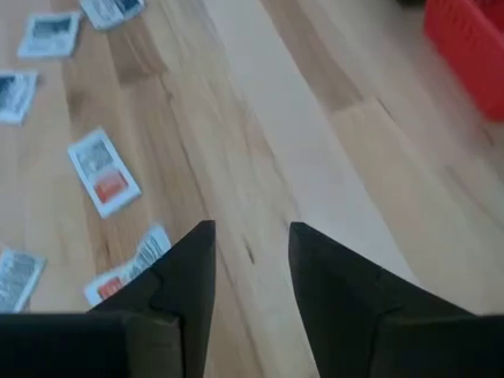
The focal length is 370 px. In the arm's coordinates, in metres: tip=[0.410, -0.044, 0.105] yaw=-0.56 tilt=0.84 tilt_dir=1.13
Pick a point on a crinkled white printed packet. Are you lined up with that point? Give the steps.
Crinkled white printed packet: at (153, 247)
Where the gripper would land if it went straight down: (264, 297)
Error right in the picture ≈ -0.065 m
Error up in the picture ≈ 0.030 m
Picture right, in the arm's axes = (cos(yaw), sin(yaw)) = (cos(-0.56), sin(-0.56)) = (0.847, -0.531)
Picture up, in the arm's axes = (-sin(yaw), cos(yaw)) = (0.531, 0.847)
Move = error right * picture right + error up * picture up = -0.065 * (0.847, -0.531) + 0.030 * (0.531, 0.847) = (-0.039, 0.060) m
Target = tip + move = (0.410, -0.044) + (-0.039, 0.060) = (0.371, 0.016) m
Length of the move = sqrt((-0.039)^2 + 0.060^2) = 0.072 m
Lined up (within 0.02 m)? 0.072 >= 0.02, so no
